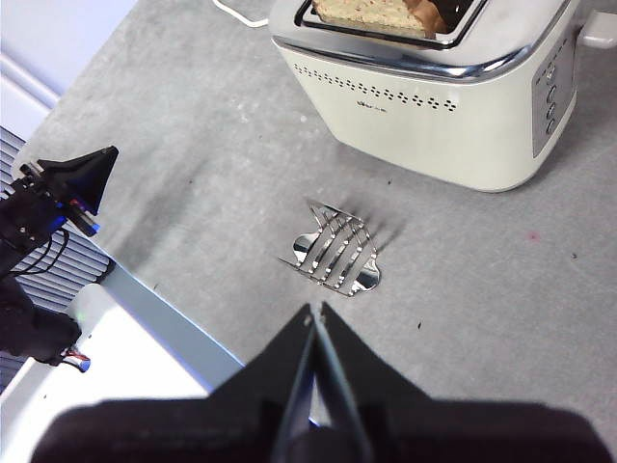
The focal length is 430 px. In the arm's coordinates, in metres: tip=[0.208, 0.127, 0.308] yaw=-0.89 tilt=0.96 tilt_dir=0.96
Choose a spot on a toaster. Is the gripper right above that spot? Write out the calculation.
Toaster: at (468, 106)
Spot straight below the gripper: (442, 438)
Offset right in the image ~ 0.064 m
Offset up in the image ~ 0.201 m
Image right, in the arm's axes = (cos(yaw), sin(yaw)) = (cos(-0.89), sin(-0.89)) = (0.629, -0.777)
Image up, in the arm's axes = (-sin(yaw), cos(yaw)) = (0.777, 0.629)
Move = offset right * image right + offset up * image up = 0.064 * (0.629, -0.777) + 0.201 * (0.777, 0.629) = (0.196, 0.077) m
New position = tip + move = (0.208, 0.127) + (0.196, 0.077) = (0.404, 0.204) m
Distance to move = sqrt(0.196**2 + 0.077**2) = 0.211 m
Lined up (within 0.02 m)? 0.211 >= 0.02, so no
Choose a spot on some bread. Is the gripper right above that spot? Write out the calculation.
Bread: at (408, 18)
Spot straight below the gripper: (442, 438)
Offset right in the image ~ 0.033 m, ignoring height (the point only appears left of the landing spot because of the viewpoint)
Offset up in the image ~ 0.254 m
Image right, in the arm's axes = (cos(yaw), sin(yaw)) = (cos(-0.89), sin(-0.89)) = (0.629, -0.777)
Image up, in the arm's axes = (-sin(yaw), cos(yaw)) = (0.777, 0.629)
Move = offset right * image right + offset up * image up = 0.033 * (0.629, -0.777) + 0.254 * (0.777, 0.629) = (0.218, 0.134) m
New position = tip + move = (0.208, 0.127) + (0.218, 0.134) = (0.426, 0.261) m
Distance to move = sqrt(0.218**2 + 0.134**2) = 0.256 m
Lined up (within 0.02 m)? 0.256 >= 0.02, so no
